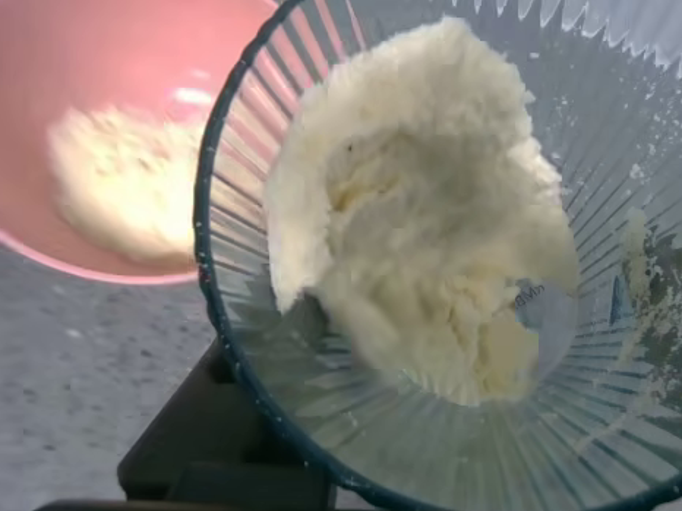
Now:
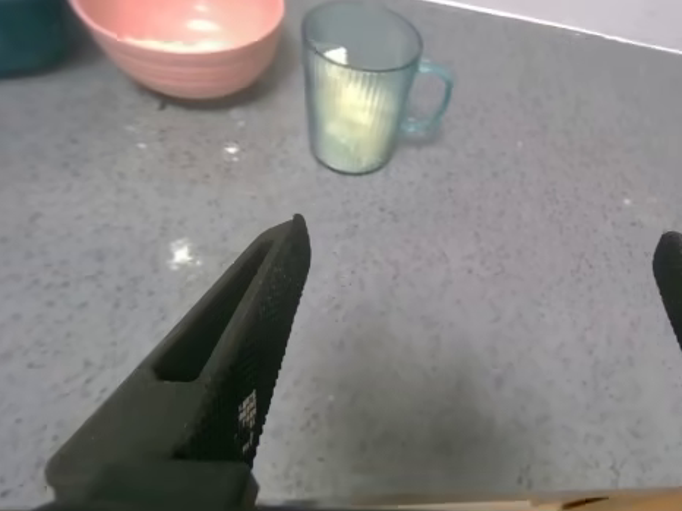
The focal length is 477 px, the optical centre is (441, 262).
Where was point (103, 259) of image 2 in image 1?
out of view
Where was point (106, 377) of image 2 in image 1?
out of view
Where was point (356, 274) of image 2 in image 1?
out of view
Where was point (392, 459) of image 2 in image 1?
out of view
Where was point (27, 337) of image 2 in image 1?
out of view
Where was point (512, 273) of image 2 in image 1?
out of view
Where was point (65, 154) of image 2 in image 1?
out of view
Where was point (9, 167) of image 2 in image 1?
out of view
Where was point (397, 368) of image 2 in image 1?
out of view
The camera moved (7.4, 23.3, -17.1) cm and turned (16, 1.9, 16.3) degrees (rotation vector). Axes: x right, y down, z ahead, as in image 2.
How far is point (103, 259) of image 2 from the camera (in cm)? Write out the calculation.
Match in image 1: out of view, so can't triangulate
Depth ≈ 31.0 cm
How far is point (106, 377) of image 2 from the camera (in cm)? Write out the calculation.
Match in image 1: out of view, so can't triangulate
Depth ≈ 27.3 cm
